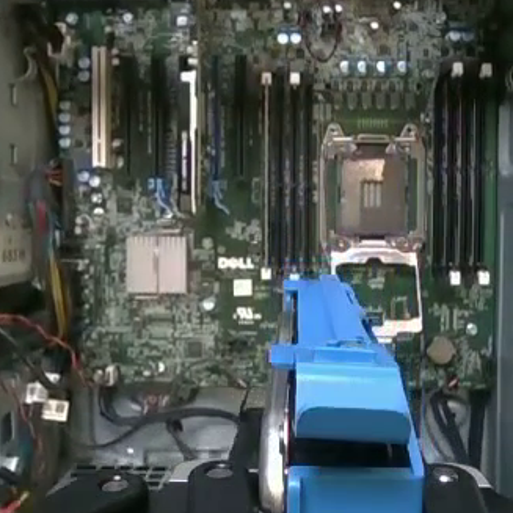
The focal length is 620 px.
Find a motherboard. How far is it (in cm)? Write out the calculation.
Position in the image: (300, 130)
Endpoints: (70, 195), (495, 177)
Size in pixels = √((495 − 70)² + (195 − 177)²) = 425 px
Physical size ≈ 31.3 cm
Distance = focal length × physical size ÷ size in pixels = 620 × 31.3 ÷ 425 = 45.7 cm
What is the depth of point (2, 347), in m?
0.382
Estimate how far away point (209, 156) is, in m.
0.426
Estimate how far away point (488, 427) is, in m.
0.467
